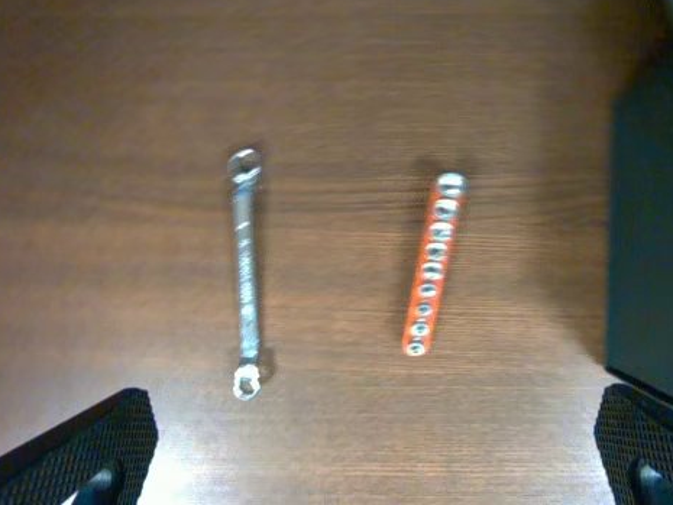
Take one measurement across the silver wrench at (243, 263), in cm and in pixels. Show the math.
Actual size ≈ 17.2 cm
Opposite edges: (243, 149), (243, 400)
Apparent size = 400 − 149 = 251 px
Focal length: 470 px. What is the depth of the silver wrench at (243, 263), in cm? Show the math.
Depth = focal length × actual size / apparent size = 470 × 17.2 / 251 = 32.2 cm
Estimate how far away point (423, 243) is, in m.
0.319
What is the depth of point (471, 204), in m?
0.319
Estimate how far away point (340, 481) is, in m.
0.319
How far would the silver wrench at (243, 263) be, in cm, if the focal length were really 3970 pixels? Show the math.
Depth = focal length × actual size / apparent size = 3970 × 17.2 / 251 = 272.0 cm
